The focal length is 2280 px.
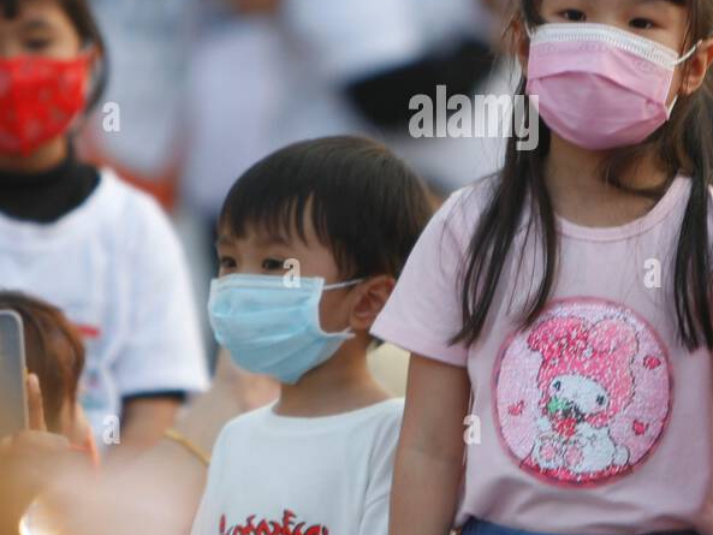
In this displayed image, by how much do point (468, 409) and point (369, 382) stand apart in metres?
0.33

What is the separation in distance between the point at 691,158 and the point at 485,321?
16.8 inches

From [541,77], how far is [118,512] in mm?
970

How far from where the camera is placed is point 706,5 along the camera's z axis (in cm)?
327

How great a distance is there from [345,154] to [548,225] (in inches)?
17.5

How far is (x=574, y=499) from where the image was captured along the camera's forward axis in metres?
3.07

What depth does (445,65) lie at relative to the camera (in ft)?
19.6

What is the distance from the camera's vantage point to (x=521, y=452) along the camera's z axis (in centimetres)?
309

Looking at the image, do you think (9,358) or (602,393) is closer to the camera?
(602,393)

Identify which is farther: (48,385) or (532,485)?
(48,385)

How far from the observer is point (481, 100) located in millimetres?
6161

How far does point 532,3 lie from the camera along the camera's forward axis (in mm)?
3275

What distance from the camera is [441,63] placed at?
19.7 ft

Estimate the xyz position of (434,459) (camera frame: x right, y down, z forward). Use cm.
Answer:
(11, 27, 317)

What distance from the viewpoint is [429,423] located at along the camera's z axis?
3.19 meters

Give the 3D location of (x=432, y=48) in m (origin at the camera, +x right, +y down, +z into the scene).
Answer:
(0.20, -0.58, 6.06)

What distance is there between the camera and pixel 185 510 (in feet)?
12.0

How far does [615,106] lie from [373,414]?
598 millimetres

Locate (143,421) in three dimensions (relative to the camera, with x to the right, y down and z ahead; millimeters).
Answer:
(-389, 281, 4208)

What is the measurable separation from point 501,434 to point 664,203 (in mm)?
406
